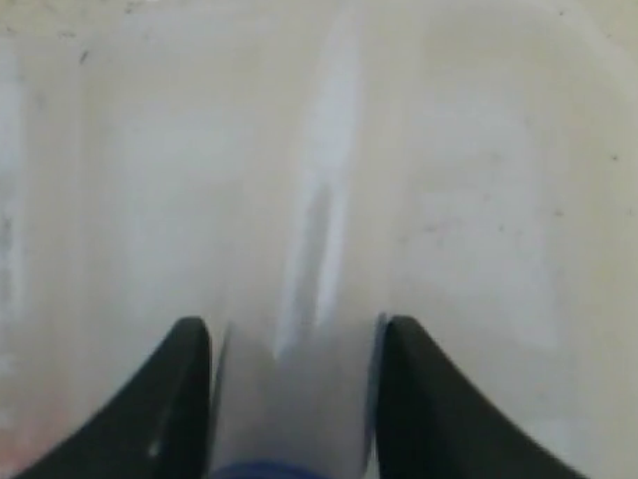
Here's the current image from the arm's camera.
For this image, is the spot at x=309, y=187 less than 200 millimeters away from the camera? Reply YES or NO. YES
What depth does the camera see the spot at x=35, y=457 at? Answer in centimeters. 13.6 centimeters
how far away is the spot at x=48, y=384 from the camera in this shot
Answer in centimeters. 13.6 centimeters
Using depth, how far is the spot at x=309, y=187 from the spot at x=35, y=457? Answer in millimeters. 74 millimeters
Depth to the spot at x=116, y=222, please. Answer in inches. 5.3 inches
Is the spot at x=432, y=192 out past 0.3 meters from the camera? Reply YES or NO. NO
